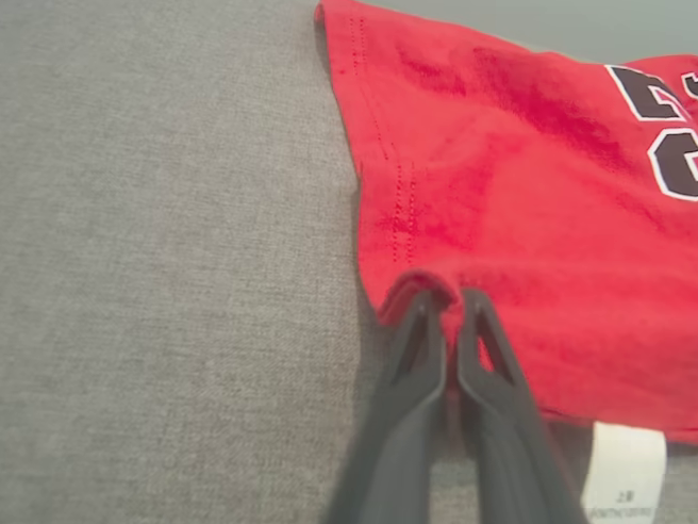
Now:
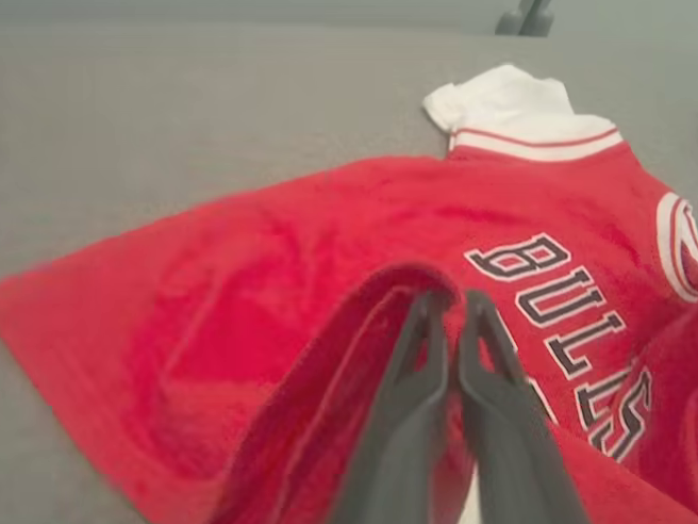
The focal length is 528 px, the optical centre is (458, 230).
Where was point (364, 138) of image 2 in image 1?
hidden
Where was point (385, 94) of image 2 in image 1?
hidden
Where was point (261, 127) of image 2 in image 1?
hidden
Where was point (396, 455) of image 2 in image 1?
on the gripper
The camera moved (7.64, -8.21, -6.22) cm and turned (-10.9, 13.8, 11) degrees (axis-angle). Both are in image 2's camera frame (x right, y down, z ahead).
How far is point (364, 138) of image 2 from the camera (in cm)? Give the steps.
Same point in image 1: hidden, so can't triangulate
Estimated depth: about 38.2 cm
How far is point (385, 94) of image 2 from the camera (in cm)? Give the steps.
Same point in image 1: hidden, so can't triangulate
Estimated depth: about 43.1 cm
